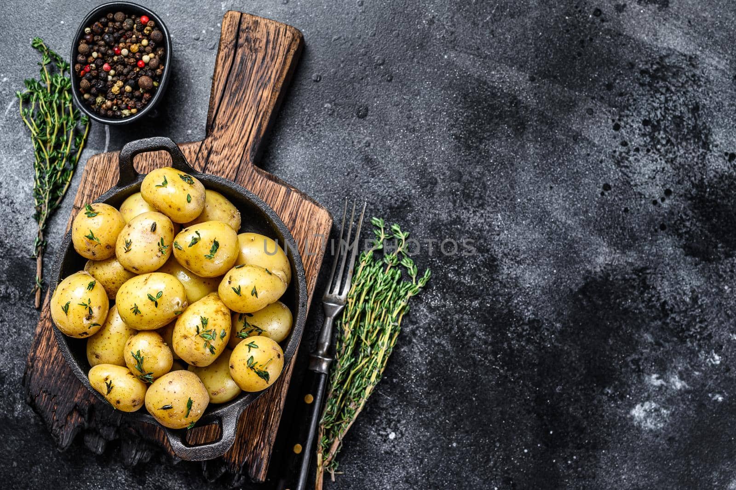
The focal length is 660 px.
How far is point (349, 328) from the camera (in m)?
0.60
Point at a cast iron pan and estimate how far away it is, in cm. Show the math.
Pixel: (250, 223)
Edge pixels: (170, 140), (205, 458)
Size in the image = √((205 - 170)² + (458 - 140)²) = 320 px
True size ≈ 24.6 cm
Depth = focal length · true size / size in the image = 660 · 24.6 / 320 = 50.7 cm
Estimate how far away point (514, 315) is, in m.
0.63
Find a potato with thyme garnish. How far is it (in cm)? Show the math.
Pixel: (202, 331)
Edge pixels: (187, 363), (218, 297)
Size in the image = √((218 - 187)² + (363 - 297)²) = 73 px
True size ≈ 5.0 cm
Depth = focal length · true size / size in the image = 660 · 5.0 / 73 = 45.2 cm
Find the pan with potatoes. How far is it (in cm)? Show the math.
Pixel: (177, 297)
Edge pixels: (144, 141), (210, 456)
Size in the image = √((210 - 144)² + (456 - 141)²) = 322 px
True size ≈ 23.1 cm
Depth = focal length · true size / size in the image = 660 · 23.1 / 322 = 47.3 cm
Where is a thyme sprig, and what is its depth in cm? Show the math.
Pixel: (51, 141)
Edge pixels: (40, 307), (42, 40)
Size in the image = √((42 - 40)² + (307 - 40)²) = 267 px
True size ≈ 25.5 cm
Depth = focal length · true size / size in the image = 660 · 25.5 / 267 = 63.0 cm
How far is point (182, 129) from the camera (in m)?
0.64
